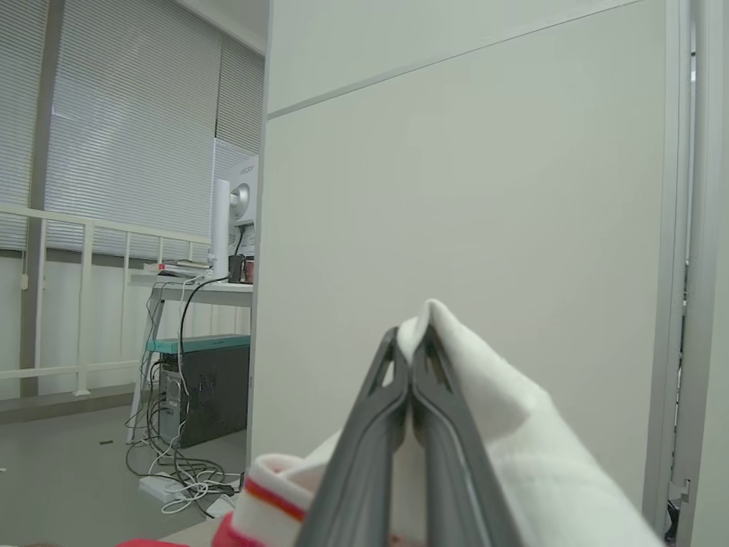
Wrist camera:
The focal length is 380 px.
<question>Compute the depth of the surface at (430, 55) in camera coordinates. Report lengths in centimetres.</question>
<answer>76.0 centimetres or so.</answer>
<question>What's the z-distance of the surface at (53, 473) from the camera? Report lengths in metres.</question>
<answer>1.500 metres.</answer>
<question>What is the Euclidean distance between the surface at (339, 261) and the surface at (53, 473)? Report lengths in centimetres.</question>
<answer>149.3 centimetres or so.</answer>
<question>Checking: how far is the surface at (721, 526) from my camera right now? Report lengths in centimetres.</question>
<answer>Estimated at 42.1 centimetres.</answer>
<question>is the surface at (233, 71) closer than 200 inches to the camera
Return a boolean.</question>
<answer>true</answer>
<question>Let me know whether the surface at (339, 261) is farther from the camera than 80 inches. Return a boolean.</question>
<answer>false</answer>
